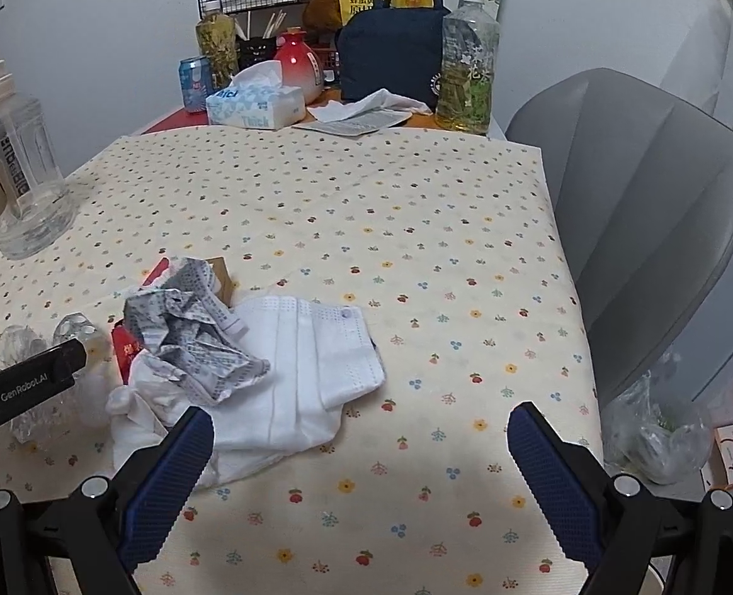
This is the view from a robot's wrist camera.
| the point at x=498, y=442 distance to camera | 195 millimeters |
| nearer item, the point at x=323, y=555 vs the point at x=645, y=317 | the point at x=323, y=555 |
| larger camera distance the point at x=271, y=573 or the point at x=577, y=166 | the point at x=577, y=166 |
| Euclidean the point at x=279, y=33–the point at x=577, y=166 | 684 millimeters |
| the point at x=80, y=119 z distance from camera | 986 millimeters |
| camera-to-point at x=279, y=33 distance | 708 millimeters |
